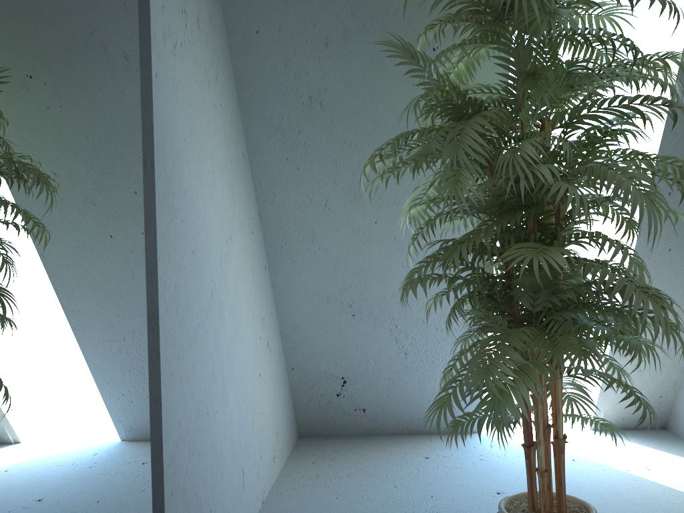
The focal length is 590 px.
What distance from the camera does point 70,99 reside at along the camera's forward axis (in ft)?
3.81

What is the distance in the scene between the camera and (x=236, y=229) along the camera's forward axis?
7.78ft

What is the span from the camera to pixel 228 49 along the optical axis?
2.37 m

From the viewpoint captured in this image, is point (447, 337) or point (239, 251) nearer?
point (239, 251)

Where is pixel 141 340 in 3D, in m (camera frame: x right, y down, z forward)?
(-0.49, 0.21, 1.44)

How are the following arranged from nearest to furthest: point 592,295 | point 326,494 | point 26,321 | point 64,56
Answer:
point 26,321
point 64,56
point 592,295
point 326,494

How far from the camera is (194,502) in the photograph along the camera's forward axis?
172cm

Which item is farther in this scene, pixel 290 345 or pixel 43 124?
pixel 290 345

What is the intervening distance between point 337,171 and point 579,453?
1983 millimetres

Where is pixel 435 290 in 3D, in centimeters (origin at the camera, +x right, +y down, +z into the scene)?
(48, 17, 303)

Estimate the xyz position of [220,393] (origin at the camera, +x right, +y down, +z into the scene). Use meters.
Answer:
(-0.42, 0.47, 2.04)

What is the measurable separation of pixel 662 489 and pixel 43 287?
2652 millimetres

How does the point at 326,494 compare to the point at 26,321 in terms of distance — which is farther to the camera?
the point at 326,494

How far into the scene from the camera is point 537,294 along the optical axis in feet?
5.62

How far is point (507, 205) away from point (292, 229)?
131 centimetres

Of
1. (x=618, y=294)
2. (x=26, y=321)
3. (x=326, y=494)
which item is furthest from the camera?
(x=618, y=294)

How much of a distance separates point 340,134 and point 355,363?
1372mm

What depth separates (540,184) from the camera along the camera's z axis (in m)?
1.51

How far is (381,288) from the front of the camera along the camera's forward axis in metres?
3.03

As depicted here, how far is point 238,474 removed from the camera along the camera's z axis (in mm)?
2236

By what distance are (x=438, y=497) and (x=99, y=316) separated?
1903mm

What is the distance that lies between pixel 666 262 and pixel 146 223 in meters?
2.50

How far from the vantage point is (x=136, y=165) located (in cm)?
146
